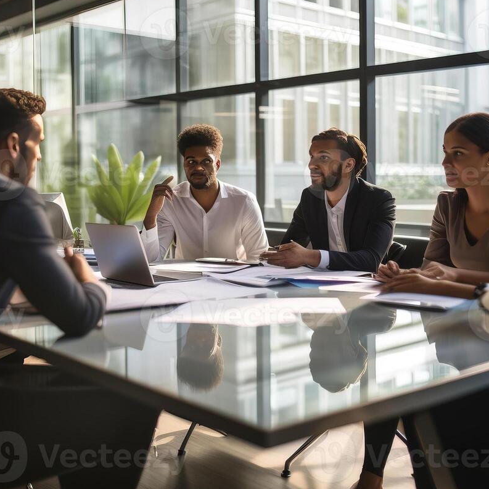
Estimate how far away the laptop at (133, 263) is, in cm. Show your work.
Opposite edges: (97, 267), (200, 274)
True span ~ 33.9 cm
Span in the image = sqrt((200 - 97)**2 + (274 - 267)**2) = 103 px
Focal length ~ 670 px
Distance = focal length * true span / span in the image = 670 * 33.9 / 103 = 220.5 cm
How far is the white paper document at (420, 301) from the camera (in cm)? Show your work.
Opposite edges: (362, 297), (460, 305)
True span ~ 27.2 cm
Span in the image = sqrt((460 - 362)**2 + (305 - 297)**2) = 98 px
Distance = focal length * true span / span in the image = 670 * 27.2 / 98 = 186.0 cm
